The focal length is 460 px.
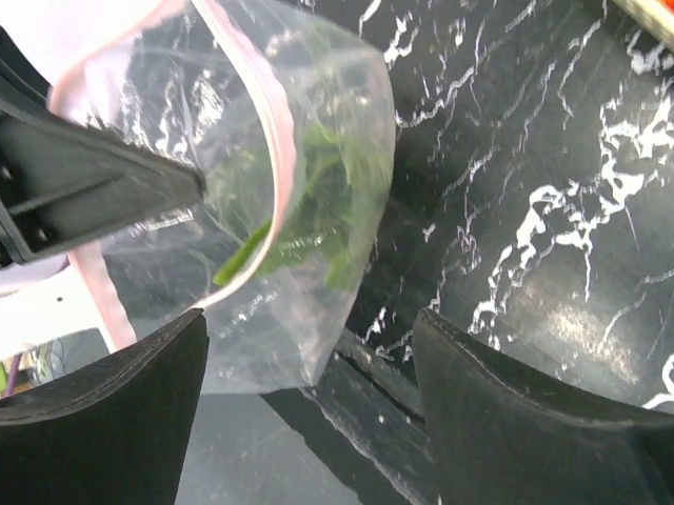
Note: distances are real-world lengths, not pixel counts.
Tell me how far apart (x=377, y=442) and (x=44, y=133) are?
1.332 feet

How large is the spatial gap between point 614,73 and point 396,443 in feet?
1.20

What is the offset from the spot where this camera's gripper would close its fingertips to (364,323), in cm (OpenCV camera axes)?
(3.7, 5.1, 31.1)

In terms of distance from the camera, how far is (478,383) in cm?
8.9

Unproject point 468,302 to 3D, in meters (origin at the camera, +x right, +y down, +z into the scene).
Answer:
(0.113, 0.043, 0.401)

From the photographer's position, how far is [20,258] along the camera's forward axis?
0.19 metres

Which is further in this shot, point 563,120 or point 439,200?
point 439,200

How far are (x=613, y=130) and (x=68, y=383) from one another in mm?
368

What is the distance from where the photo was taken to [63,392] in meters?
0.08

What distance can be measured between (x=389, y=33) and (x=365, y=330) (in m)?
0.28

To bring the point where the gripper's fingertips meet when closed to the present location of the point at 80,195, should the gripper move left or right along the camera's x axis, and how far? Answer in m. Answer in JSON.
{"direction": "left", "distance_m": 0.105}

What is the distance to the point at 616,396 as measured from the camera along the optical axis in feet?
1.14

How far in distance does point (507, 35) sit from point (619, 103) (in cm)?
9.9

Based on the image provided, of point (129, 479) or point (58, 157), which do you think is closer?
point (129, 479)

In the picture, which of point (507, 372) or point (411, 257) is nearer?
point (507, 372)

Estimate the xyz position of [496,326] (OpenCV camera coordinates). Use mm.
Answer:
(134, 62, 389)

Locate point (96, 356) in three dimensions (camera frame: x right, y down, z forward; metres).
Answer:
(-0.414, 0.178, 0.760)

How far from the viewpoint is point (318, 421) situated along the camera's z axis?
1.654 ft

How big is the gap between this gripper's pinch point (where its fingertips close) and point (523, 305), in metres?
0.28

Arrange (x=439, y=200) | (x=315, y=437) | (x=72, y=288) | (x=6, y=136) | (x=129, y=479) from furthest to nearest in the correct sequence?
1. (x=315, y=437)
2. (x=72, y=288)
3. (x=439, y=200)
4. (x=6, y=136)
5. (x=129, y=479)

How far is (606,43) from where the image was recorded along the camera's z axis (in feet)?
1.08

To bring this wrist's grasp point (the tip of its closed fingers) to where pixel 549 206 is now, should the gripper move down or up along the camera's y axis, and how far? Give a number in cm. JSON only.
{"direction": "up", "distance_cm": 5.6}

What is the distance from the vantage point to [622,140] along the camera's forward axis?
0.33 meters

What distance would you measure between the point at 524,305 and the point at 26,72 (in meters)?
0.36

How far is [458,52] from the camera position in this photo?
386mm

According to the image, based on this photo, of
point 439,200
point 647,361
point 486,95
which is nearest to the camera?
point 647,361

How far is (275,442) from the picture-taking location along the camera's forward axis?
54.4 cm
